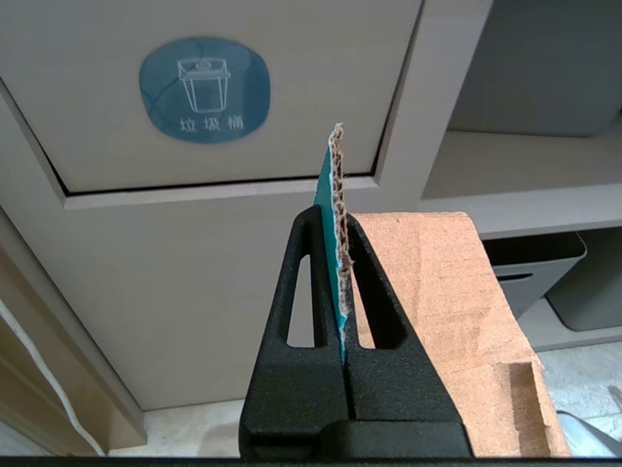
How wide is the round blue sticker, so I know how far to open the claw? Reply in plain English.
Approximately 10.0 cm.

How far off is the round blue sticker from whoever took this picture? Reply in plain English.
That's 31.8 cm.

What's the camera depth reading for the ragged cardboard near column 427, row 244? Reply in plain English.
Around 15.8 cm.

